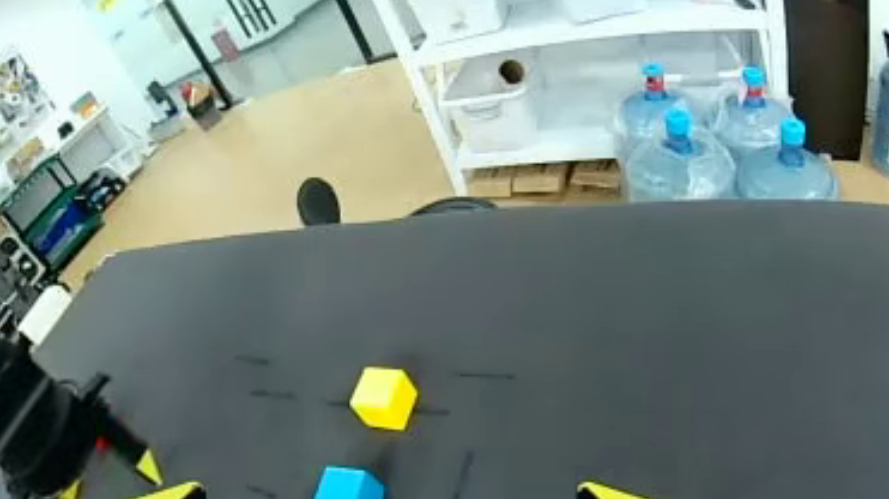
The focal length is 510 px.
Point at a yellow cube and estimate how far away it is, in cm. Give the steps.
Position in the image: (384, 397)
Opposite edges: (373, 425), (395, 369)
Size in the image = √((395 − 373)² + (425 − 369)²) = 60 px
Physical size ≈ 4.1 cm
Depth = focal length × physical size ÷ size in the image = 510 × 4.1 ÷ 60 = 34.9 cm
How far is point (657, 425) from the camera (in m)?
0.269
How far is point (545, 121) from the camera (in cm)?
161.1
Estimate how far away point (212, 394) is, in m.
0.443
